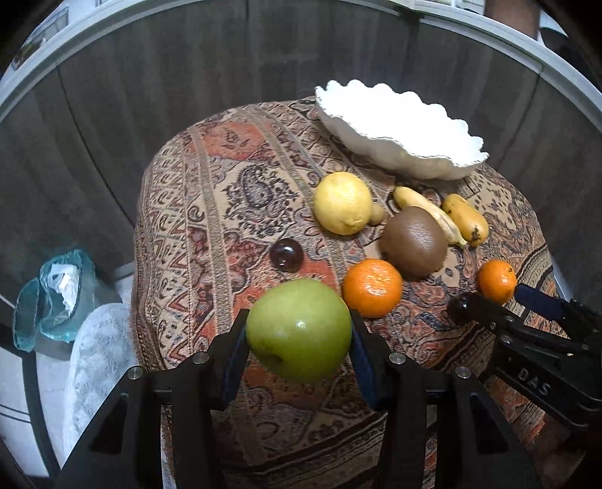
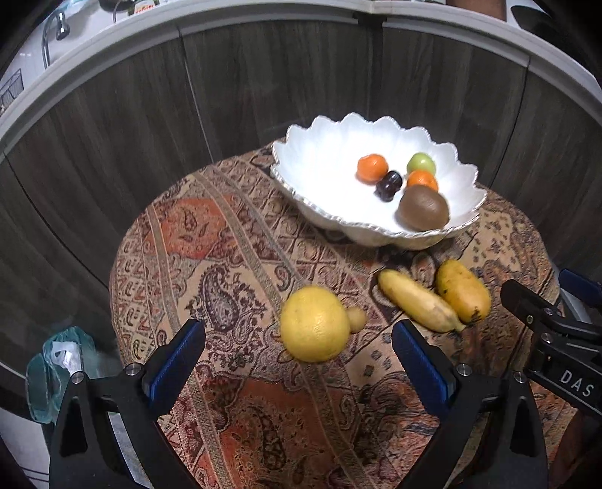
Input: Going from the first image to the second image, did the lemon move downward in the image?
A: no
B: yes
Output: B
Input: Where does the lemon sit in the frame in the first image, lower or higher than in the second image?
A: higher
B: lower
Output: A
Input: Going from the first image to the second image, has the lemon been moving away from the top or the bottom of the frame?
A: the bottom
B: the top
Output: B
